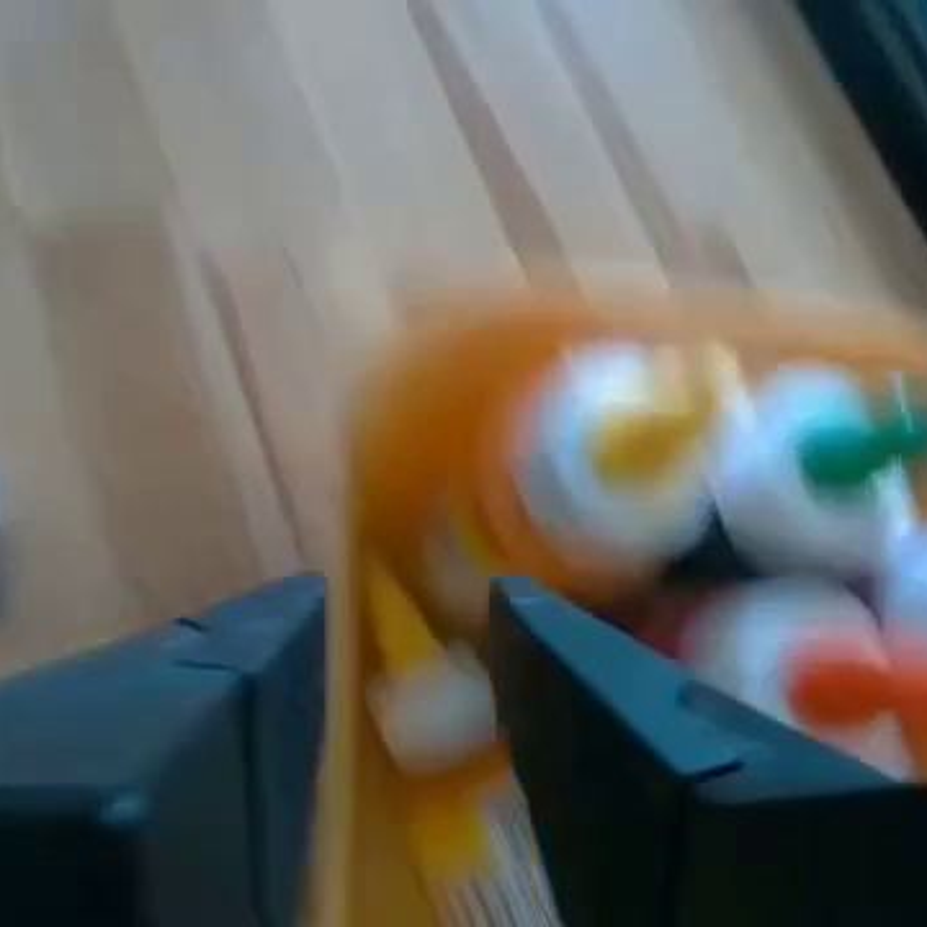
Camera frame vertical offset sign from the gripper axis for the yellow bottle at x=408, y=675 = Down.
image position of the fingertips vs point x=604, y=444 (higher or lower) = Lower.
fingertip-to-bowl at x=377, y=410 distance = 5.5 centimeters.
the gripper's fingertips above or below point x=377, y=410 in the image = Below.
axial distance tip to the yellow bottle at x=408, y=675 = 5.0 centimeters.
